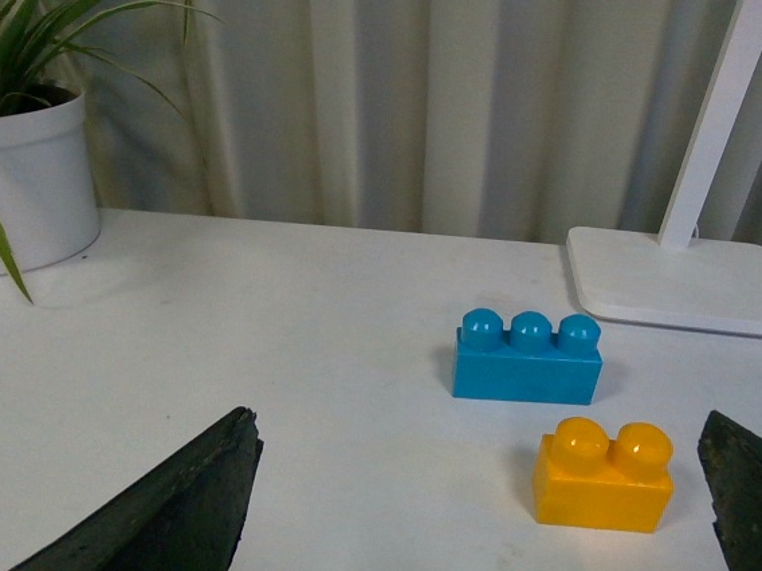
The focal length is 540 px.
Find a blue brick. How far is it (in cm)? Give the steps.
Position in the image: (527, 357)
Opposite edges: (456, 352), (603, 361)
Size in pixels = sqrt((603 - 456)^2 + (361 - 352)^2) = 147 px
Actual size ≈ 9.7 cm
Depth = focal length * actual size / size in pixels = 540 * 9.7 / 147 = 35.6 cm
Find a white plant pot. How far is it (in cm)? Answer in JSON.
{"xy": [42, 176], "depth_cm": 45.4}
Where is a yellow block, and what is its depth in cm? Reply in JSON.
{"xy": [605, 475], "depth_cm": 26.9}
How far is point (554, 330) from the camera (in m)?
0.447
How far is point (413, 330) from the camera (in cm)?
43.9
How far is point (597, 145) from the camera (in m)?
0.579
